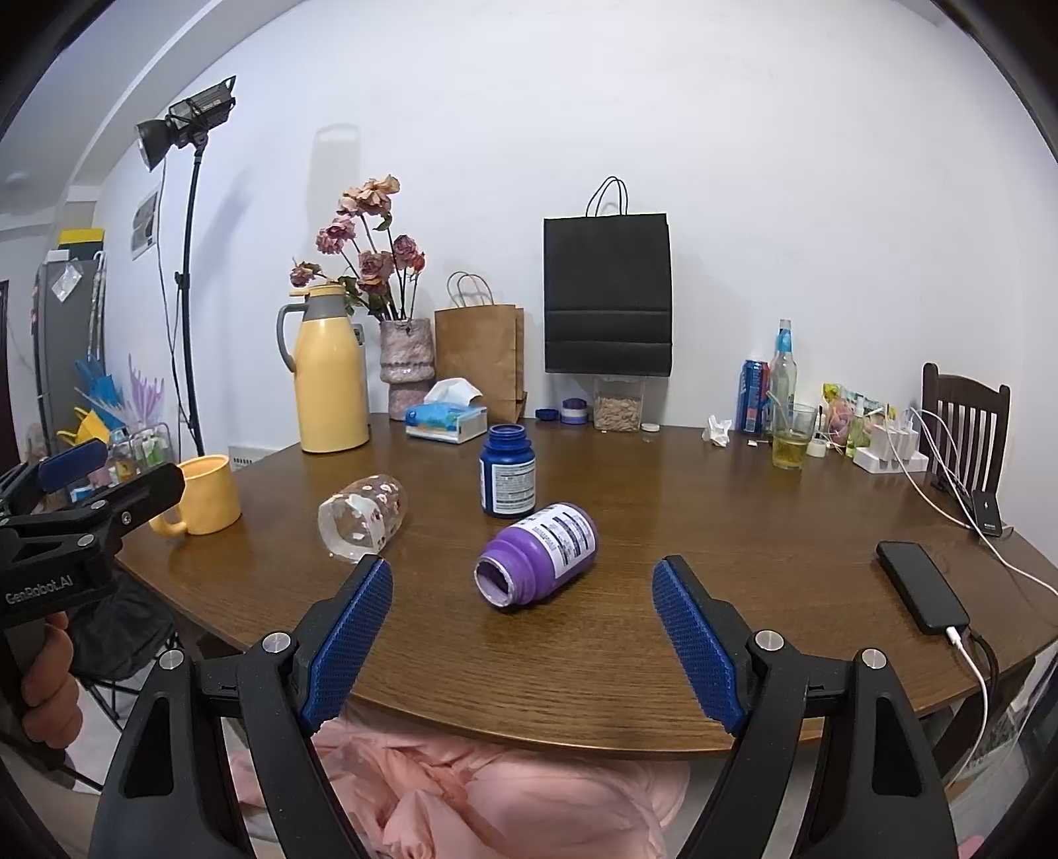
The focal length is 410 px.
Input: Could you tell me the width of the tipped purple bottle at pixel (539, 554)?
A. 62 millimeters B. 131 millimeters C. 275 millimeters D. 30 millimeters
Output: A
